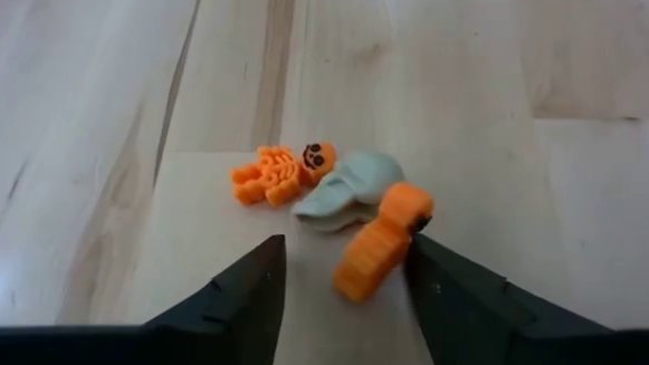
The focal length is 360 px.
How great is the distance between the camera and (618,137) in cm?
11.0

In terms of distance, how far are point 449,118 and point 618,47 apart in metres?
0.062

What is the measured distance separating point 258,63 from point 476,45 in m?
0.077

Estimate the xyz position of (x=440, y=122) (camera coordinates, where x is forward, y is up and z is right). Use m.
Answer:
(0.118, 0.019, 0.037)

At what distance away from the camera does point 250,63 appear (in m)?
0.133

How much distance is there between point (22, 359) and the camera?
0.034 meters

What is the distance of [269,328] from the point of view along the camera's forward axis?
0.083 m

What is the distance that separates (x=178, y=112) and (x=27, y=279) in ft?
0.234

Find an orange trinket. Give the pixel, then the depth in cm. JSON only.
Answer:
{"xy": [382, 240], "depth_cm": 9.3}

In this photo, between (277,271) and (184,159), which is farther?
(184,159)

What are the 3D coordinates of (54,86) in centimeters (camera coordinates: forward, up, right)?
(13.8, 3.8, -10.6)

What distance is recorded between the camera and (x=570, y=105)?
11.6 centimetres

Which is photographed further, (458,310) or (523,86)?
(523,86)

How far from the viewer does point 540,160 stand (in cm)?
11.0

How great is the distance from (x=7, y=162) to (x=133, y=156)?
0.049 m

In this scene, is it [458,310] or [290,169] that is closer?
[458,310]

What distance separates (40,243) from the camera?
0.113 meters

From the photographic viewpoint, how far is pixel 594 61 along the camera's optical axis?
0.121 m
